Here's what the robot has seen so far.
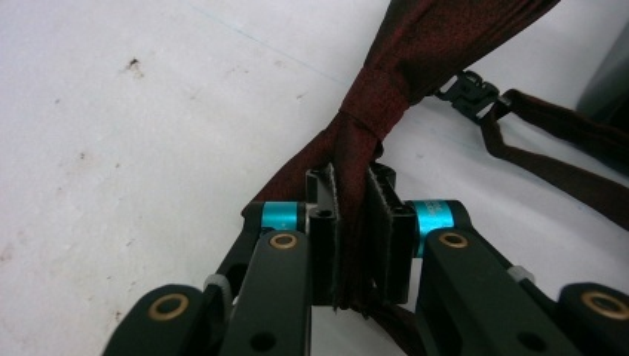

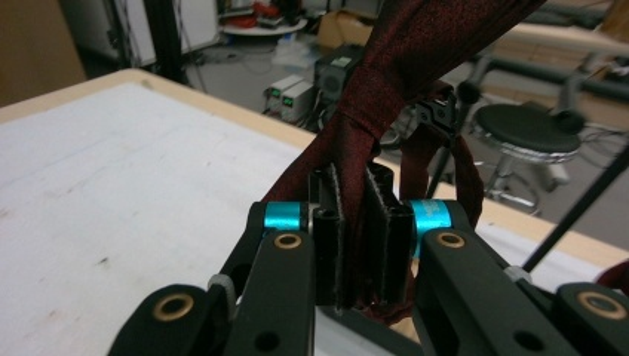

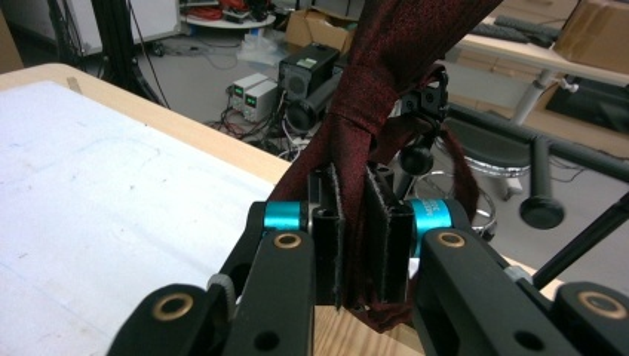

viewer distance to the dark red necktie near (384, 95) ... 9.0 cm
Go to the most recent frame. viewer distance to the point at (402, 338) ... 24.5 cm
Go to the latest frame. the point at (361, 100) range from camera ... 8.9 cm
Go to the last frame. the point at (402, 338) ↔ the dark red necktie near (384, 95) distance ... 21.8 cm
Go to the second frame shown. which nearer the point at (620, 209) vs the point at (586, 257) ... the point at (586, 257)
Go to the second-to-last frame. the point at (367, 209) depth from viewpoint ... 9.0 cm
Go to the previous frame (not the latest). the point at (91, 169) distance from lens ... 36.9 cm
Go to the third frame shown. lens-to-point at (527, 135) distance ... 13.9 cm
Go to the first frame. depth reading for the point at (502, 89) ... 11.5 cm
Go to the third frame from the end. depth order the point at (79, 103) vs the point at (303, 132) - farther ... the point at (79, 103)
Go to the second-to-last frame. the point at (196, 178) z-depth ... 37.0 cm
